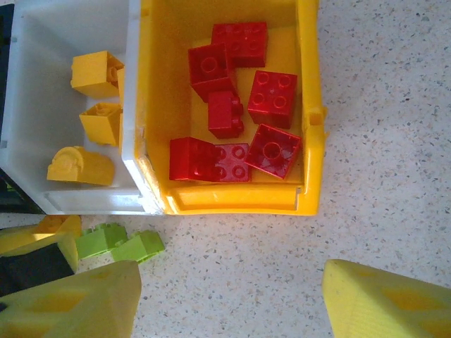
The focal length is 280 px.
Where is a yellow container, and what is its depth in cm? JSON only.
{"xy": [171, 112], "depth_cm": 21.8}
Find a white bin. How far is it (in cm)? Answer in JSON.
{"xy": [53, 31], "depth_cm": 24.7}
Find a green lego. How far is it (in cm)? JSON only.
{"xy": [97, 241], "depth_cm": 24.0}
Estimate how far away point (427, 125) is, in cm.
21.4
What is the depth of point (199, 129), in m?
0.254
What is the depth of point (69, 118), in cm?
26.8
